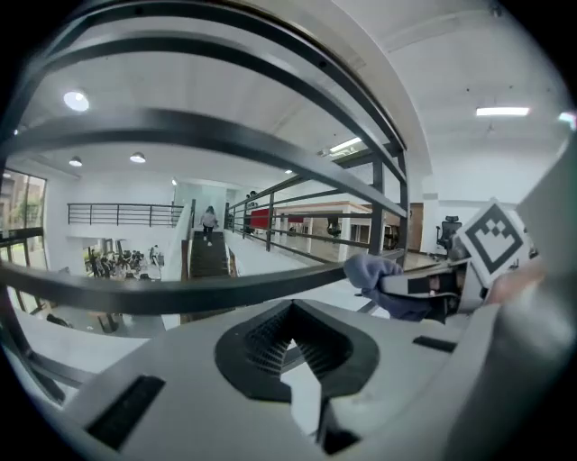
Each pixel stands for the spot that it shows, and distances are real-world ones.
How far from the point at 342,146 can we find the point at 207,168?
5.512 metres

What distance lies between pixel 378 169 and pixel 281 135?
15.852 ft

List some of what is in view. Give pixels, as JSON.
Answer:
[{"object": "cloth", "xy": [374, 270]}]

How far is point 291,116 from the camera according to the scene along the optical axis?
3260 mm

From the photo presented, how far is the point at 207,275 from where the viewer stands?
391.3 centimetres

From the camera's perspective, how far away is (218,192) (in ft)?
23.697

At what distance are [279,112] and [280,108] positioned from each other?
0.548 feet

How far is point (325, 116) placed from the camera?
313.8 cm

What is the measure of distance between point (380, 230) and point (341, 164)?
0.558 meters

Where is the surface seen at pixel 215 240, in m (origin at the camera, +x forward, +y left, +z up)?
(5.164, 3.090, -0.313)

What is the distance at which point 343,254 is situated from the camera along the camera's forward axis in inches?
47.58

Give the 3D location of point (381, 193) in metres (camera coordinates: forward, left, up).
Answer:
(0.658, -0.496, 0.222)

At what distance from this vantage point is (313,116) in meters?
3.201

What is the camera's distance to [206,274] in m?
3.939

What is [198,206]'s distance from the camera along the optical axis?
260.43 inches
